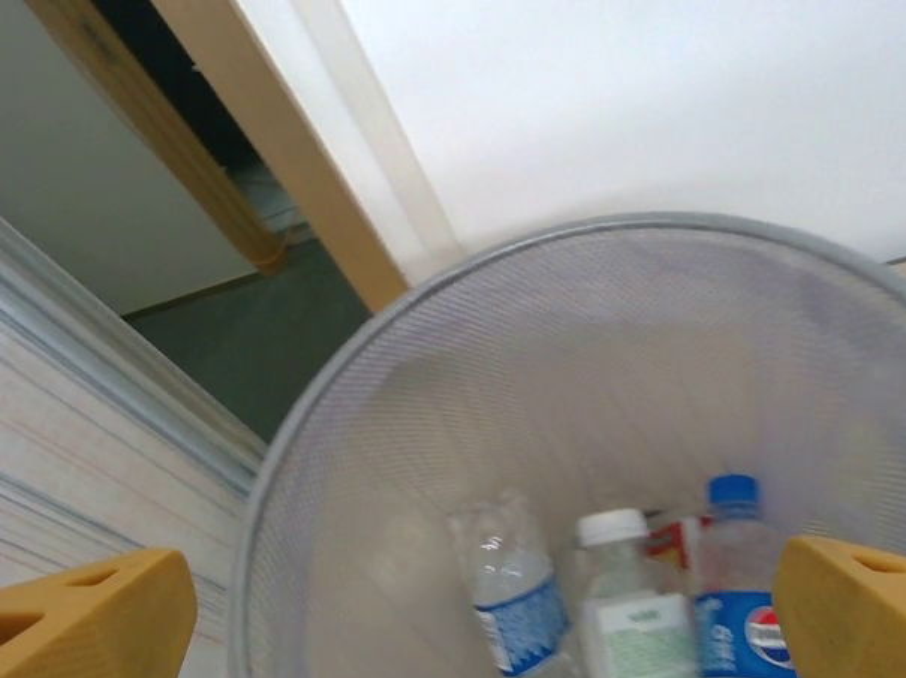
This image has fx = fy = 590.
> Would the fingertips stop short of the white cap seen at 617,524 with the gripper advancing 0.09 m?
a. No
b. Yes
b.
> Along the camera's axes, how far is it from the blue cap seen at 734,487 to the white cap seen at 617,524 in each of left/right, up/down and forward/back?
a. 0.068 m to the left, 0.023 m up, 0.006 m forward
b. 0.068 m to the right, 0.023 m down, 0.006 m forward
c. 0.068 m to the left, 0.023 m down, 0.006 m forward
d. 0.068 m to the right, 0.023 m up, 0.006 m forward
c.
